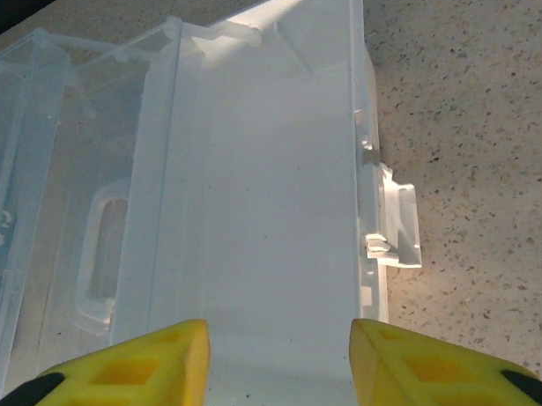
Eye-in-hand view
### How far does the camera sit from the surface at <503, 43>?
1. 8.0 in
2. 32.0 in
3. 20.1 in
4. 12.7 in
1.

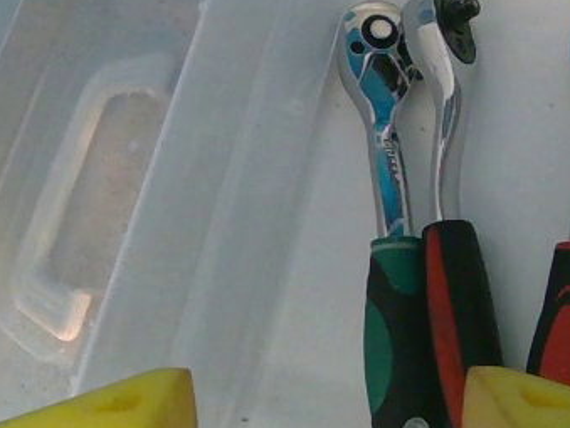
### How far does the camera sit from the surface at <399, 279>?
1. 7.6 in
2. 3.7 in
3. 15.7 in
1.

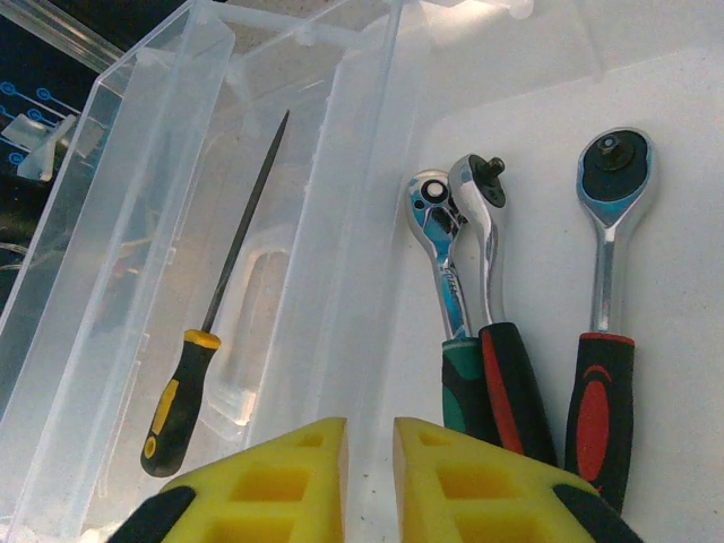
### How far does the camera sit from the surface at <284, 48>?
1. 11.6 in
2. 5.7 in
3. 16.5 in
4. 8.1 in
4.

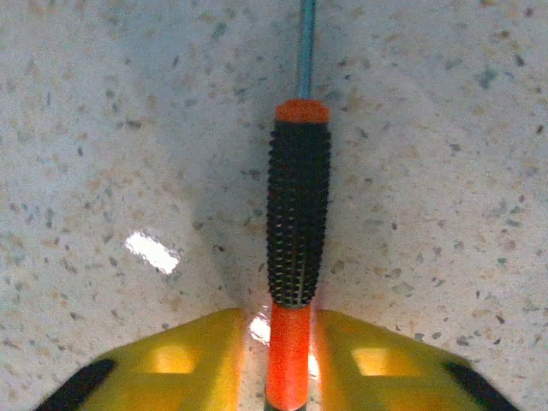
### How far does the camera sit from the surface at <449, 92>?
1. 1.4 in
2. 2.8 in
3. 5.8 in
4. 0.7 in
2.

